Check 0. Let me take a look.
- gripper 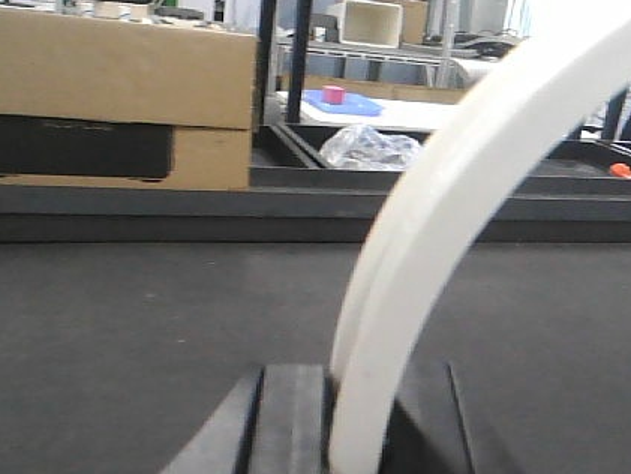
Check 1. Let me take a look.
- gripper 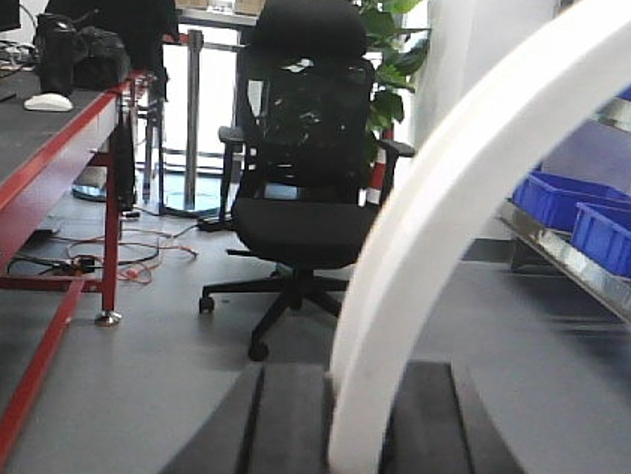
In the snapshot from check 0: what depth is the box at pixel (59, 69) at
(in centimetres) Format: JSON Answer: {"result_cm": 93.5}
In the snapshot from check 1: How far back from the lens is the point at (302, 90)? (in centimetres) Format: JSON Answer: {"result_cm": 260.7}
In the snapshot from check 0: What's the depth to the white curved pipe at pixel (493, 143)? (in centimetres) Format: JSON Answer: {"result_cm": 8.4}
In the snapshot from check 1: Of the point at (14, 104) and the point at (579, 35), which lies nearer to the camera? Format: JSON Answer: {"result": "point at (579, 35)"}
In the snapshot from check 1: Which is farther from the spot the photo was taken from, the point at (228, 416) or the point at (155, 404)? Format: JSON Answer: {"result": "point at (155, 404)"}
